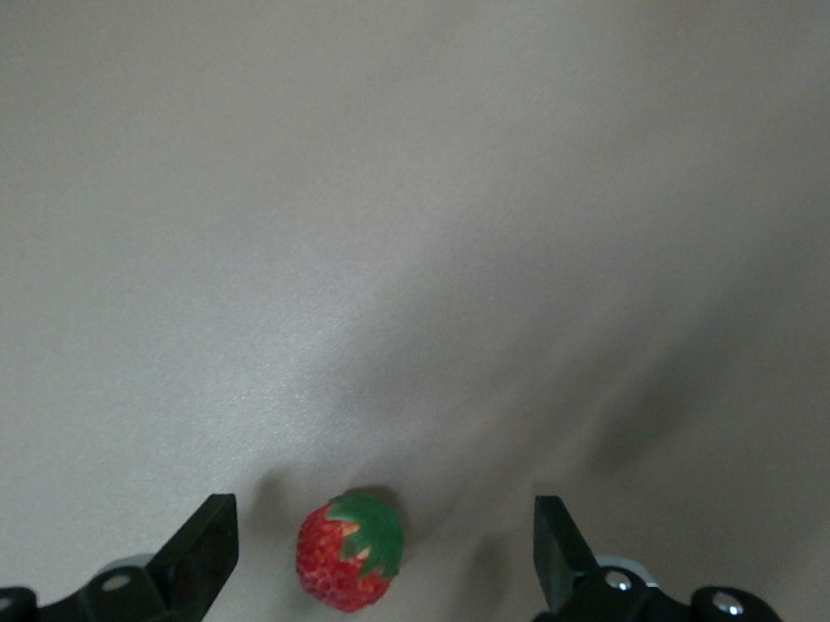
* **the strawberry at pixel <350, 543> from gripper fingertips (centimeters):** 2
